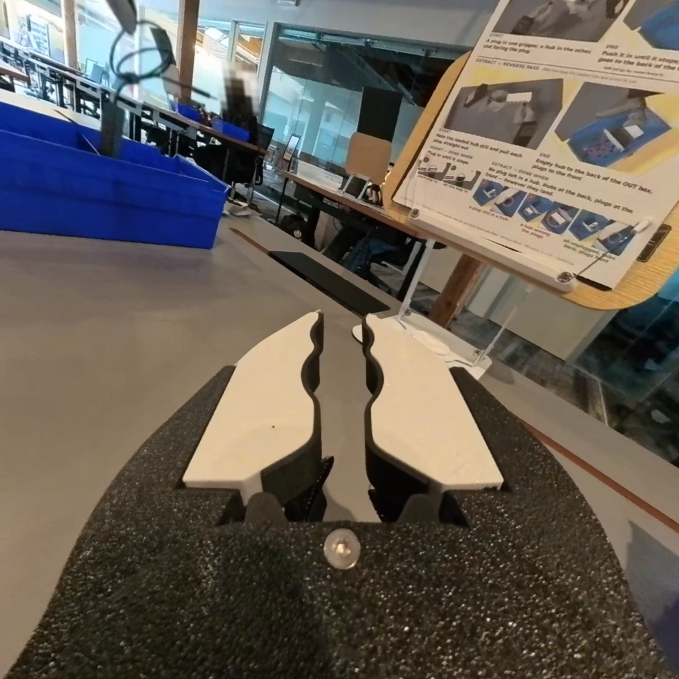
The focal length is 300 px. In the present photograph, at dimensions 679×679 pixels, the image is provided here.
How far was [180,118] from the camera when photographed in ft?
9.28

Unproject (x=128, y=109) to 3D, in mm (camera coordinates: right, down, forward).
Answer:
(-2420, -2636, 3509)

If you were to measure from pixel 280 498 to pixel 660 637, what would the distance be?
296mm

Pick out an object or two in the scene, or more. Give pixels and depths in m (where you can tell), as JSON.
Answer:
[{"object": "clear stand", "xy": [494, 321]}, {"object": "bin", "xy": [100, 191], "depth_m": 0.364}, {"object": "grey table", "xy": [119, 332], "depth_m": 0.264}]

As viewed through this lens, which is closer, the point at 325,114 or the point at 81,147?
the point at 81,147

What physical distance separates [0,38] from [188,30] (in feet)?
8.70

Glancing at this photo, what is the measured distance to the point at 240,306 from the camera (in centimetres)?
37.6

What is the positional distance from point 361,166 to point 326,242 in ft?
3.42

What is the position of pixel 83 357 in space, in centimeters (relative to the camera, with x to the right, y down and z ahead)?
(-19.2, 1.3, 22.8)

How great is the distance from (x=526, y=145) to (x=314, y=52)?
580.2 centimetres

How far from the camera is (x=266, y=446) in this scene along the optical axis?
0.07m

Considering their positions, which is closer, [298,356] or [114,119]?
[298,356]

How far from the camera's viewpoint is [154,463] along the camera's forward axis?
0.215ft

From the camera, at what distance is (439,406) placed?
0.260 feet

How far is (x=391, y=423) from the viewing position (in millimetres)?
75

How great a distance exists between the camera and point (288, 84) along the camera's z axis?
486.3 centimetres

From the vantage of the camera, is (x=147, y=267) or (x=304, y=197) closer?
(x=147, y=267)

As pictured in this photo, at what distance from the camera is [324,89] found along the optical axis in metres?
4.52
